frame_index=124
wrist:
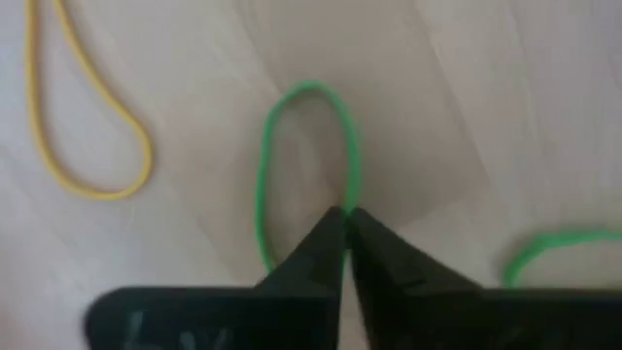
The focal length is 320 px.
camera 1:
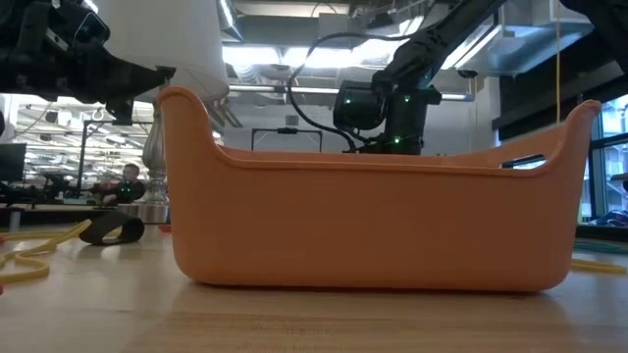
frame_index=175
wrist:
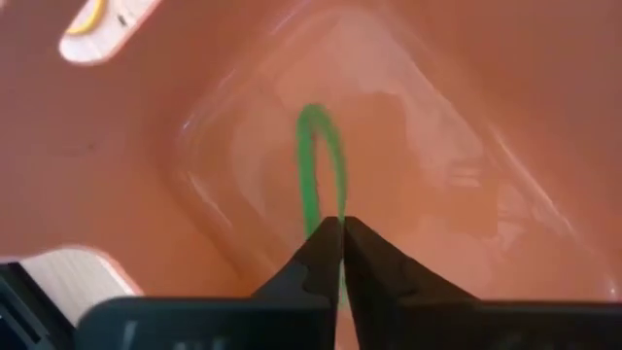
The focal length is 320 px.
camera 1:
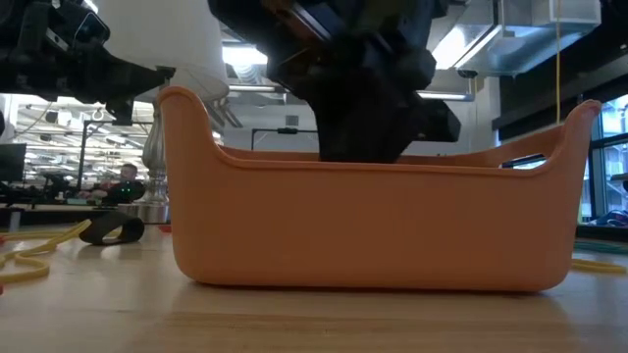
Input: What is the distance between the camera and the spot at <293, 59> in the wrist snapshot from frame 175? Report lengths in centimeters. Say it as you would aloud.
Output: thirteen centimetres
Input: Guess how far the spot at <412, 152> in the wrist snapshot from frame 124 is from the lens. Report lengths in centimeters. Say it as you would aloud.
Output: nine centimetres
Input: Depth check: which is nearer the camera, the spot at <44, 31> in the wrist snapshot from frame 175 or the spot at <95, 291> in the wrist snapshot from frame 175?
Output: the spot at <44, 31> in the wrist snapshot from frame 175
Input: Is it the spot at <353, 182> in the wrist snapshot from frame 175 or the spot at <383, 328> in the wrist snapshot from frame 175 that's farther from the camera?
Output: the spot at <353, 182> in the wrist snapshot from frame 175
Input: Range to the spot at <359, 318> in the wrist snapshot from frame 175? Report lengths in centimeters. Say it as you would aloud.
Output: nine centimetres
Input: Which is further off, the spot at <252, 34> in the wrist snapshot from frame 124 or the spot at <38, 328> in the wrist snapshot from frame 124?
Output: the spot at <38, 328> in the wrist snapshot from frame 124
